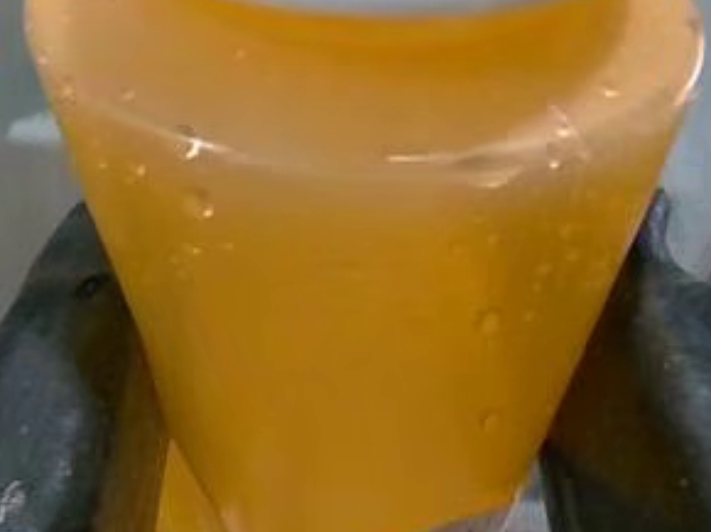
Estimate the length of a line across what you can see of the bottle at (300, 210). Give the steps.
Real span ≈ 3.8 cm
Endpoints: (104, 238), (662, 160)
Span in pixels = √((662 - 104)² + (238 - 160)²) = 563 px
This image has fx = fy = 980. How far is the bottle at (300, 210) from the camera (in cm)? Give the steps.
Distance = focal length × real span / span in pixels = 980 × 3.8 / 563 = 6.6 cm
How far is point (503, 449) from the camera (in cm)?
7.8
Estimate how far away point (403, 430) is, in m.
0.07
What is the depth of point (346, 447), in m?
0.07
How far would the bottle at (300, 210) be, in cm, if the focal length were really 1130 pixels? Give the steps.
Distance = focal length × real span / span in pixels = 1130 × 3.8 / 563 = 7.6 cm
